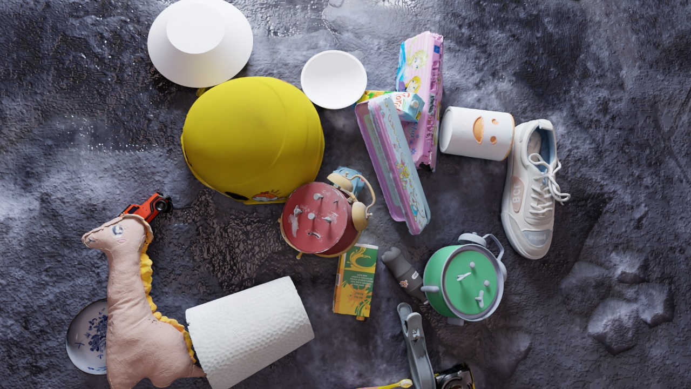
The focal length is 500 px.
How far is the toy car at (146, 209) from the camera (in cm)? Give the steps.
Endpoints: (120, 215), (163, 195)
Actual size ~ 7.6 cm
Size in the image = sqrt((163 - 120)**2 + (215 - 195)**2) = 47 px
Depth = focal length * actual size / size in the image = 500 * 7.6 / 47 = 80.9 cm
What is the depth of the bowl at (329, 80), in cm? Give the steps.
Endpoints: (300, 79), (367, 79)
Actual size ~ 11.4 cm
Size in the image = 367 - 300 = 67 px
Depth = focal length * actual size / size in the image = 500 * 11.4 / 67 = 85.1 cm
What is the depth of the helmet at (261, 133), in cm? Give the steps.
Endpoints: (181, 140), (324, 140)
Actual size ~ 22.4 cm
Size in the image = 324 - 181 = 143 px
Depth = focal length * actual size / size in the image = 500 * 22.4 / 143 = 78.3 cm
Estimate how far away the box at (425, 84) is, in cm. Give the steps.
Endpoints: (421, 33), (418, 167)
Actual size ~ 23.1 cm
Size in the image = sqrt((421 - 418)**2 + (167 - 33)**2) = 134 px
Depth = focal length * actual size / size in the image = 500 * 23.1 / 134 = 86.2 cm
